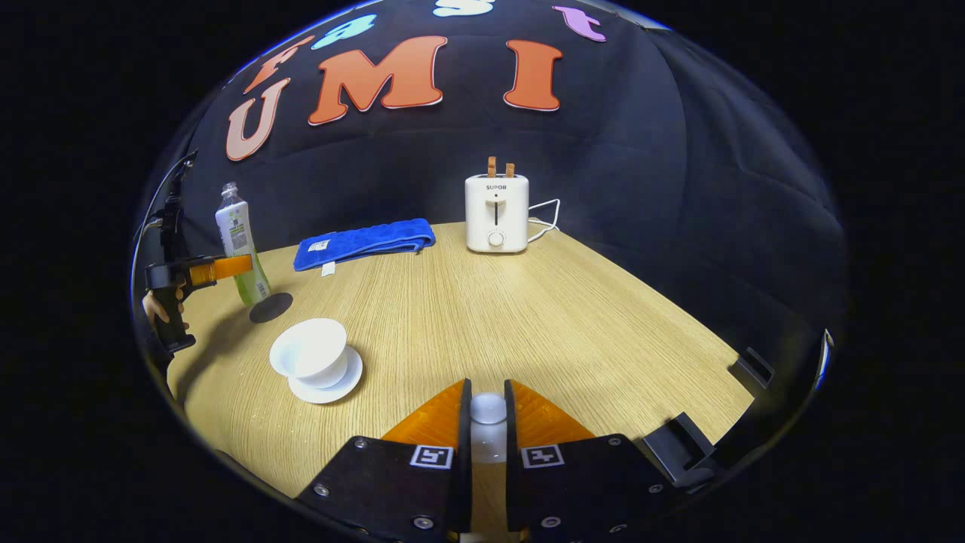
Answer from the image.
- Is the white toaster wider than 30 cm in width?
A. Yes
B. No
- B
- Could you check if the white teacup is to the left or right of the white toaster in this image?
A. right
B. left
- B
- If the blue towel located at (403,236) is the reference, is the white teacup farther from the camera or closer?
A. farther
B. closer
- B
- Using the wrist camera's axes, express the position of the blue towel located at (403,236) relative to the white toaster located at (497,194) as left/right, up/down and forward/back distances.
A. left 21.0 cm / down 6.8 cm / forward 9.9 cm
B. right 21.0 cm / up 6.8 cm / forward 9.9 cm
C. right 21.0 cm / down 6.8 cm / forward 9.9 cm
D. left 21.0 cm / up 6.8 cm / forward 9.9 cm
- A
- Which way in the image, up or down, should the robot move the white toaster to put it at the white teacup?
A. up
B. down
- B
